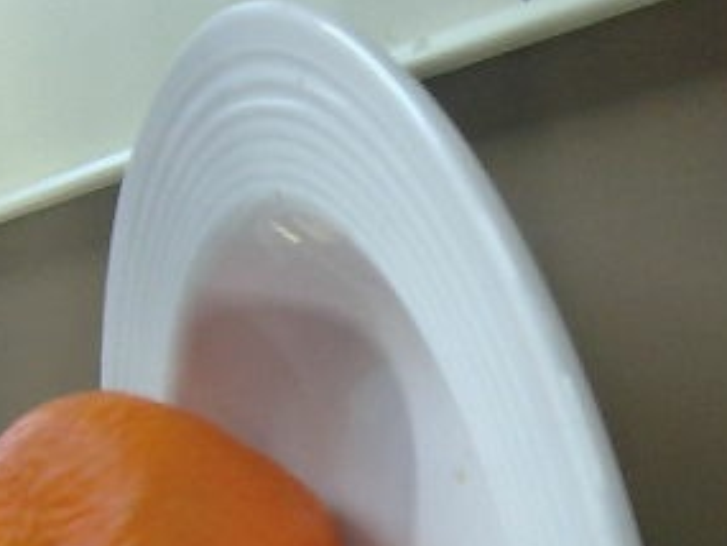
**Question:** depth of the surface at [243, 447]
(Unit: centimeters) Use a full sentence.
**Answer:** From the lens, the surface at [243, 447] is about 24.4 centimeters away.

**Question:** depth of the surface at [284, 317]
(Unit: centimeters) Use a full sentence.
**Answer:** From the lens, the surface at [284, 317] is about 24.0 centimeters away.

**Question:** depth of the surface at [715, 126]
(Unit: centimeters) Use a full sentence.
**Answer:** From the lens, the surface at [715, 126] is about 19.6 centimeters away.

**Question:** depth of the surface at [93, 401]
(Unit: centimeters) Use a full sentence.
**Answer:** From the lens, the surface at [93, 401] is about 25.4 centimeters away.

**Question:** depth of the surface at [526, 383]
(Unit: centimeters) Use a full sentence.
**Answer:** From the lens, the surface at [526, 383] is about 15.1 centimeters away.

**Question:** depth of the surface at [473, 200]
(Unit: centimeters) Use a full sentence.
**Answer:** From the lens, the surface at [473, 200] is about 15.5 centimeters away.

